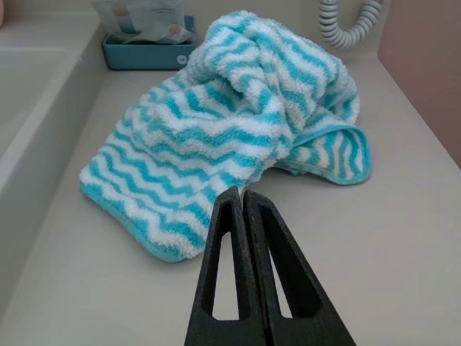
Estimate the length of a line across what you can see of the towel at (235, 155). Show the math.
Actual span ≈ 20.8 cm
Opposite edges: (145, 248), (333, 56)
Span in the image = √((333 - 145)² + (248 - 56)²) = 269 px
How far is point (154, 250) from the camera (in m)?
0.27
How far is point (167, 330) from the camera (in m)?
0.24
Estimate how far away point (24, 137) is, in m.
0.30
